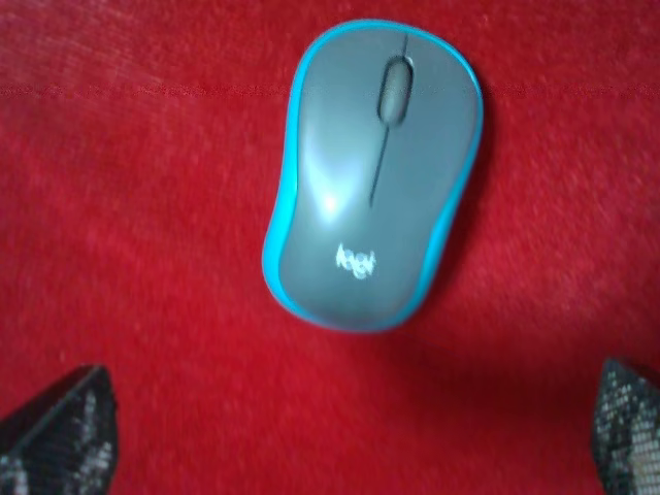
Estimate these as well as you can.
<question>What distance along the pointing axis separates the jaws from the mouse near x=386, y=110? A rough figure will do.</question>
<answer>8 cm</answer>
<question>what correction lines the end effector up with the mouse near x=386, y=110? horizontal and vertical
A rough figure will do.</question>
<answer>1 cm right, then 4 cm up</answer>
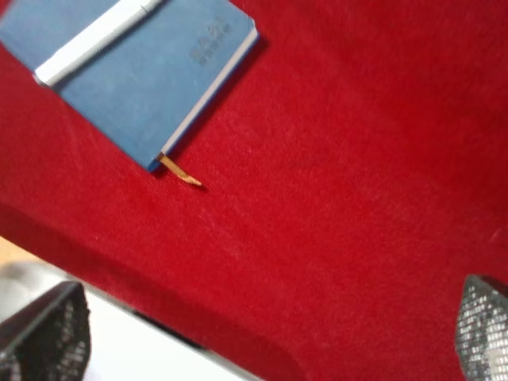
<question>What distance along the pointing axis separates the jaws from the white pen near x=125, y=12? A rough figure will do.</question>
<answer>37 cm</answer>
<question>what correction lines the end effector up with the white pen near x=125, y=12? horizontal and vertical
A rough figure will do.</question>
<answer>12 cm left, then 6 cm up</answer>
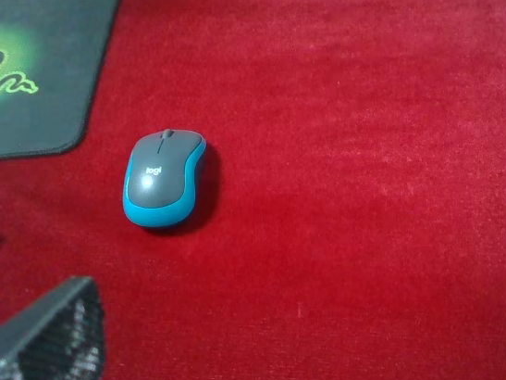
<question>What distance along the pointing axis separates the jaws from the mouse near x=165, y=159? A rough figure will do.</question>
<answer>30 cm</answer>
